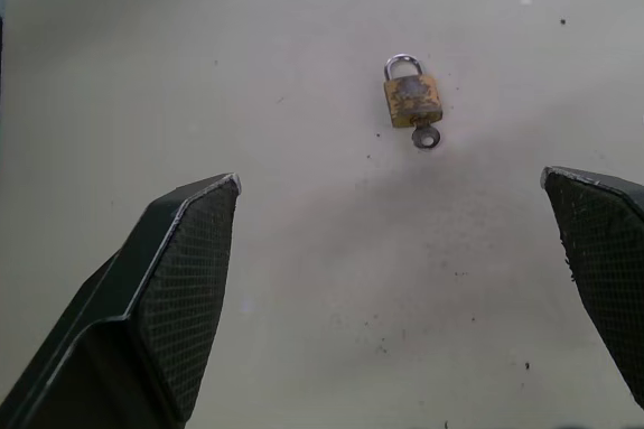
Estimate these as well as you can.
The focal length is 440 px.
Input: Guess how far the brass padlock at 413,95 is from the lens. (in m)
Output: 0.205 m.
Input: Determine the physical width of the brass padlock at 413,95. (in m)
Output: 0.023 m.
